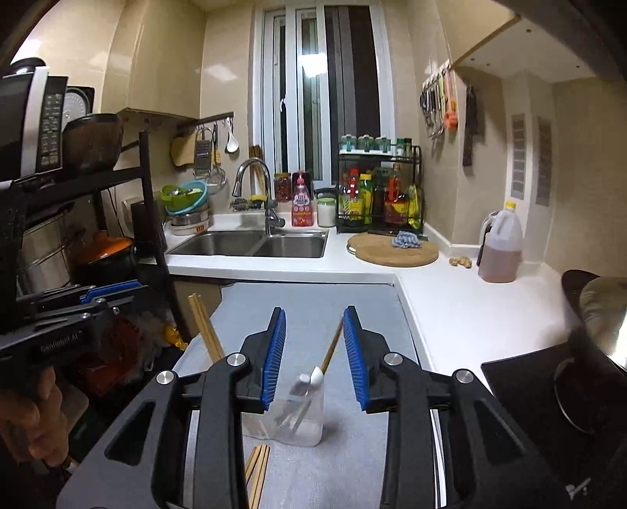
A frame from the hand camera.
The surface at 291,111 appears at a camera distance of 116 centimetres.
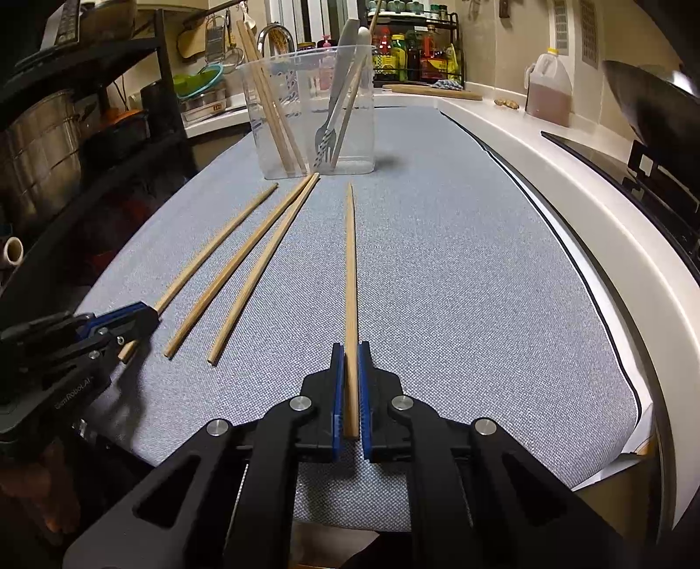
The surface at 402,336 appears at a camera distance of 14 centimetres.
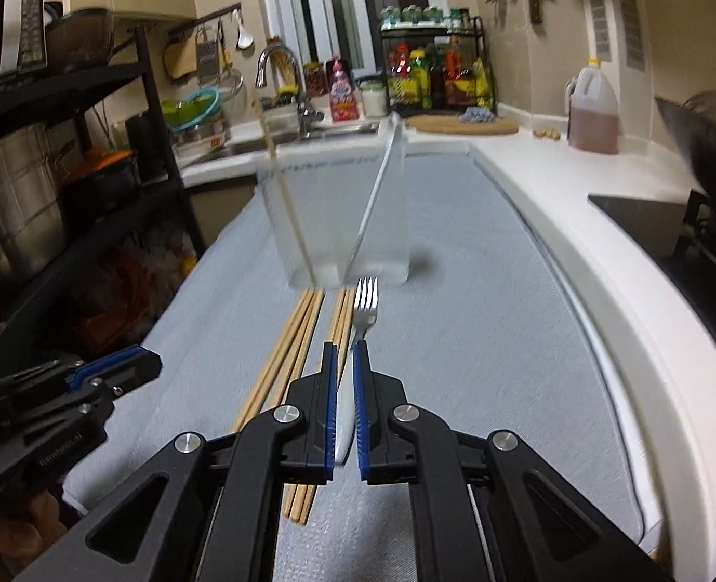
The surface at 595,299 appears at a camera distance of 24 centimetres.
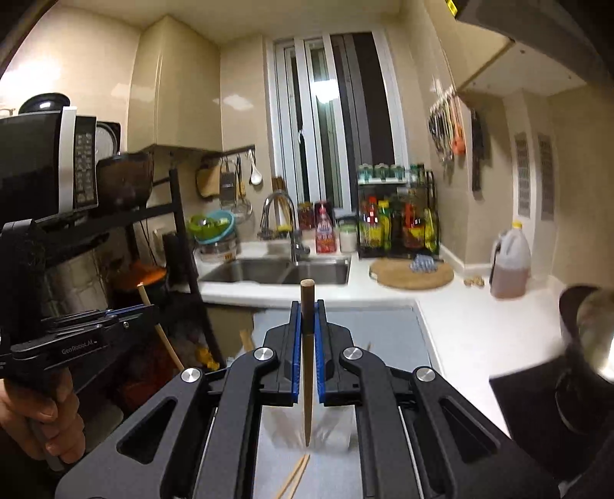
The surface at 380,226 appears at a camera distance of 108 centimetres.
